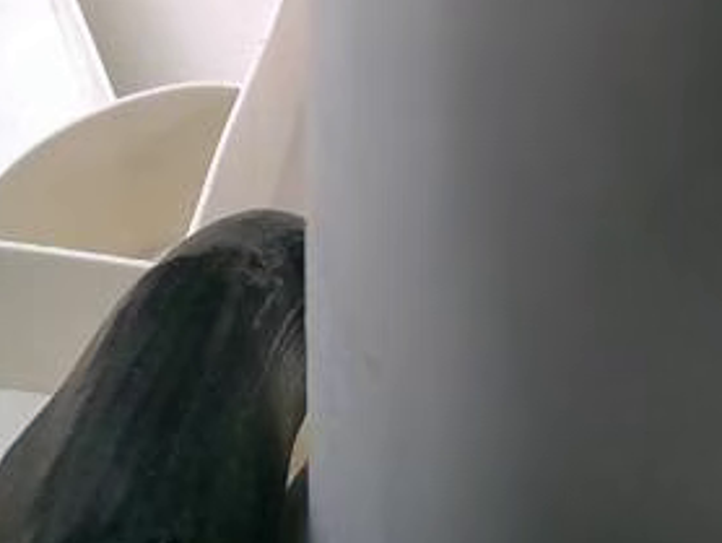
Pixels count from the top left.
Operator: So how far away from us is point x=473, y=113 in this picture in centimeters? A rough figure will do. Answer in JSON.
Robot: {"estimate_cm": 5}
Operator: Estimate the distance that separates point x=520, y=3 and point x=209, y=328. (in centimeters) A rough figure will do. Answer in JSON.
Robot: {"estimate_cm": 3}
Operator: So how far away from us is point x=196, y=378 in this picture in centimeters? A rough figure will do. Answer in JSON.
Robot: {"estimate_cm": 7}
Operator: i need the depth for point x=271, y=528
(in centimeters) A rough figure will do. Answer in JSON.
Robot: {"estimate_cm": 7}
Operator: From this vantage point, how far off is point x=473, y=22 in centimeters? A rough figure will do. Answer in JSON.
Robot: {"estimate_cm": 5}
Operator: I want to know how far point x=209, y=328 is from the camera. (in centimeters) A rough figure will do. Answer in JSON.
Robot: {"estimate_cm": 7}
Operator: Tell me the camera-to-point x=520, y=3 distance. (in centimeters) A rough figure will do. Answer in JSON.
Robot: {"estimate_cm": 5}
